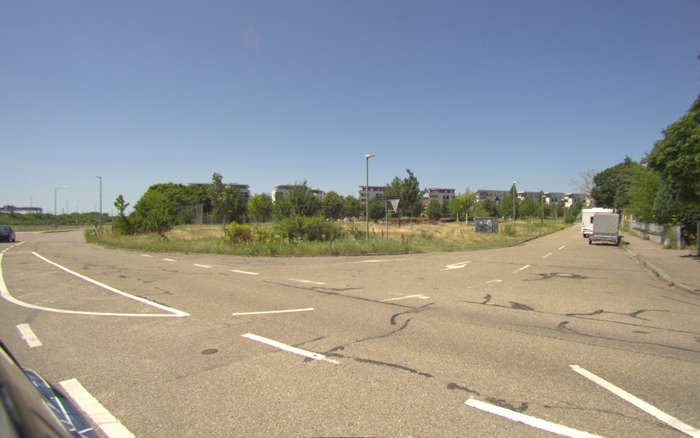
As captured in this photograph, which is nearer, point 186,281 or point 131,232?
point 186,281

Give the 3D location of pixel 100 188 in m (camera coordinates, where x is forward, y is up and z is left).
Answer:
(53.22, 4.13, 35.78)

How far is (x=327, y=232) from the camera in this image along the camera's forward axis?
20148 mm

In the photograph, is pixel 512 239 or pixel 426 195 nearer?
pixel 512 239

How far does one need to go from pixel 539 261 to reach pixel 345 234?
936 cm

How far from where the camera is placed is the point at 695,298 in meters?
7.49

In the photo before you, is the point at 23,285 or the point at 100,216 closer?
the point at 23,285

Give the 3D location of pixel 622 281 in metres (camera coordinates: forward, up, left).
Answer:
(9.82, -1.66, -7.52)

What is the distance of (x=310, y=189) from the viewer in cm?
2259

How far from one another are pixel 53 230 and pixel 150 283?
276ft

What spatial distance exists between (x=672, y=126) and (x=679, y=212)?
10545mm

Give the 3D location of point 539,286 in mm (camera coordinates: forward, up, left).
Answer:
(9083, -1664, -4861)

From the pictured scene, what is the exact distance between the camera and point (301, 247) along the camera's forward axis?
18835 mm

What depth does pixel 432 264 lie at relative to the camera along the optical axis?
1480 cm

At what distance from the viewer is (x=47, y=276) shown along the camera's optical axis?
38.6 ft

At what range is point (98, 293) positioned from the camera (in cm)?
864

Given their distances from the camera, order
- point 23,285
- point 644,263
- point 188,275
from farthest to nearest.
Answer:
point 644,263 → point 188,275 → point 23,285

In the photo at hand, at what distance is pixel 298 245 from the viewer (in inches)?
765

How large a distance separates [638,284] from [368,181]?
43.2 ft

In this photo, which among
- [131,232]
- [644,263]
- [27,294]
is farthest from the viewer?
[131,232]

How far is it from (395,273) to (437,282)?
2202 mm

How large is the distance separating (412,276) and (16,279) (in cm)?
1199

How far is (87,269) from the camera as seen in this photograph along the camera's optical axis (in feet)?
44.5
